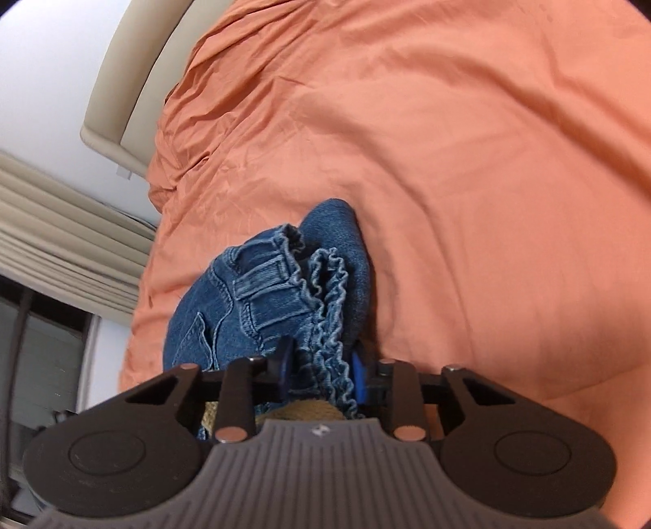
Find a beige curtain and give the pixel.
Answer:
[62,210]

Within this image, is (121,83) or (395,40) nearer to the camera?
(395,40)

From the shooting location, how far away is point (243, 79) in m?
0.55

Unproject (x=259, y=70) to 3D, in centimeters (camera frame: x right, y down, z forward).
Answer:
(-14.0, -43.2, 52.8)

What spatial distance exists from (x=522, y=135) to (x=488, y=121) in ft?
0.08

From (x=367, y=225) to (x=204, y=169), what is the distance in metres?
0.55

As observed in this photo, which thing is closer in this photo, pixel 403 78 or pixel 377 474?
pixel 377 474

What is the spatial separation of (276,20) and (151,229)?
153.6cm

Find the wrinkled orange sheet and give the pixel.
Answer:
[468, 162]

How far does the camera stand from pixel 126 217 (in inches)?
60.03

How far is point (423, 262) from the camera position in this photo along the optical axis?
142mm

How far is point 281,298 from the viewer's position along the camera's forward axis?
13.9 centimetres

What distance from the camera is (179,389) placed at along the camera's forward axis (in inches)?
2.79

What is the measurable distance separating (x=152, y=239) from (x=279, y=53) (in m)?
1.50

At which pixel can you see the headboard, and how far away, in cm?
[134,81], 81.4 cm

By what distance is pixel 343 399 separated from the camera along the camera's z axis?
113 mm

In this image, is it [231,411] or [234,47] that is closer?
[231,411]

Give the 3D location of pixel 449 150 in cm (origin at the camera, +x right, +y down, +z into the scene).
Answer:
(6.9, -6.8, 14.7)

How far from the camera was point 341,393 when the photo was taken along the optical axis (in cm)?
11.4

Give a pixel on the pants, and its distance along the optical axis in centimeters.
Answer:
(228, 317), 16.0 centimeters

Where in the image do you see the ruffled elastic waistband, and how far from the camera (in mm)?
(330,285), 136 mm

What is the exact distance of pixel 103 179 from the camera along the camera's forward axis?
1.30 metres
